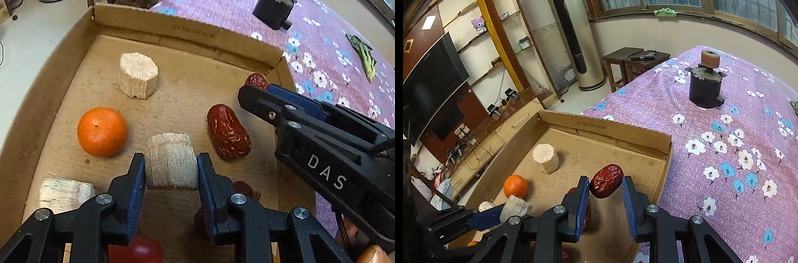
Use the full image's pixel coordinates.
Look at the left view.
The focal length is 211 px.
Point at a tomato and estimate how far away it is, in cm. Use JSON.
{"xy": [136, 258], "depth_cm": 8.7}
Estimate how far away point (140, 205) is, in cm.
8.7
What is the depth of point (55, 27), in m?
1.275
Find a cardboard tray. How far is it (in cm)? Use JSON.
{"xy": [181, 31], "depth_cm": 19.4}
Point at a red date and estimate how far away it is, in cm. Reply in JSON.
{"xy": [228, 131], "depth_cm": 14.5}
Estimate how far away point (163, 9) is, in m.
0.260
